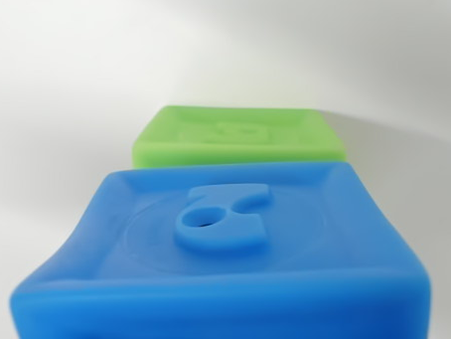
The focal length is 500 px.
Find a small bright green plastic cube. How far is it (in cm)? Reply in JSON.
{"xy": [183, 136], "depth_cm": 13.8}
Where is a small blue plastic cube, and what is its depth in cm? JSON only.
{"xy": [242, 318], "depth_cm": 7.2}
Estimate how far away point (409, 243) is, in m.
0.189
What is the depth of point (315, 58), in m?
0.171
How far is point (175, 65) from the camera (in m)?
0.172
